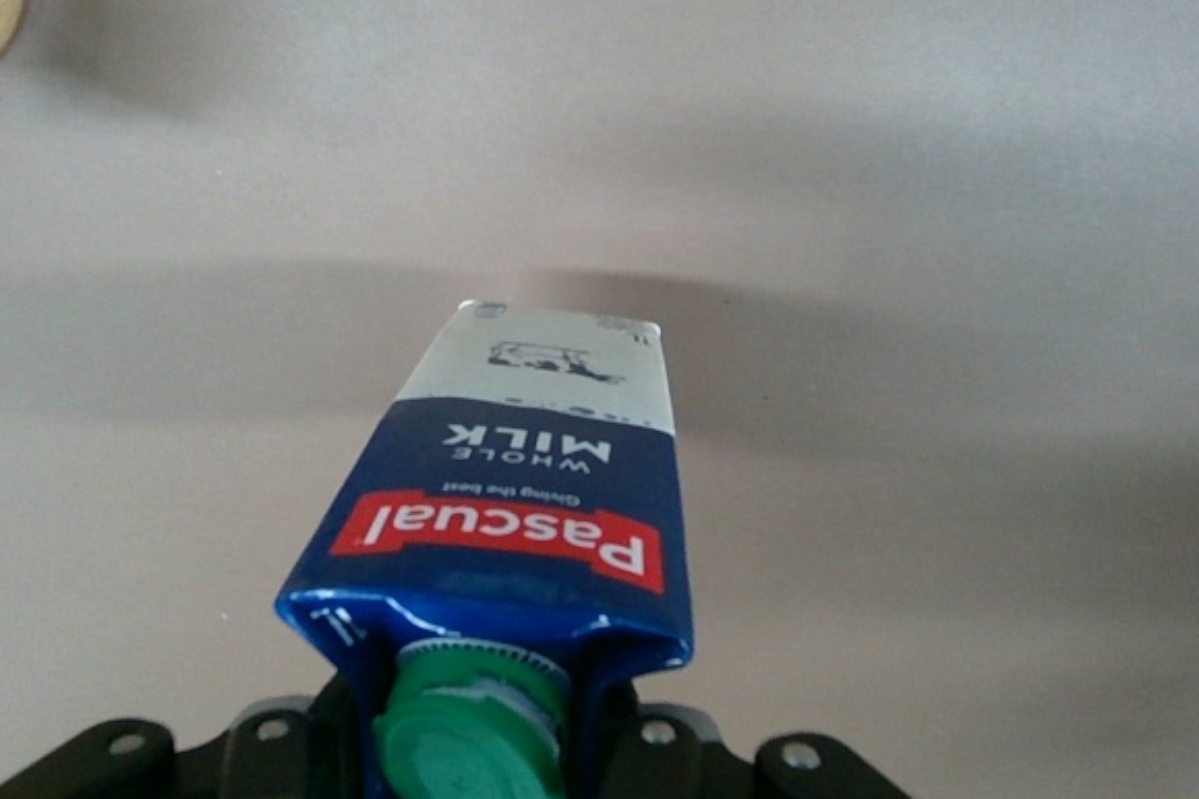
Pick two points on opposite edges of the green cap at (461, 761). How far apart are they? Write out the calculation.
Real size ~ 2.7 cm
Endpoints: (382, 771), (559, 751)
Apparent size = sqrt((559 - 382)**2 + (771 - 751)**2) = 178 px
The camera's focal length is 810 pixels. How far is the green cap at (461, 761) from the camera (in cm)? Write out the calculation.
Distance = focal length * real size / apparent size = 810 * 2.7 / 178 = 12.3 cm
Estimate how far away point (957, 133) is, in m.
0.39
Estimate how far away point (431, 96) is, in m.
0.39
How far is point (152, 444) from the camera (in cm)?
45.2
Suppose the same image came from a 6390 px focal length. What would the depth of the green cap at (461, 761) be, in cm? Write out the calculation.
Distance = focal length * real size / apparent size = 6390 * 2.7 / 178 = 96.9 cm
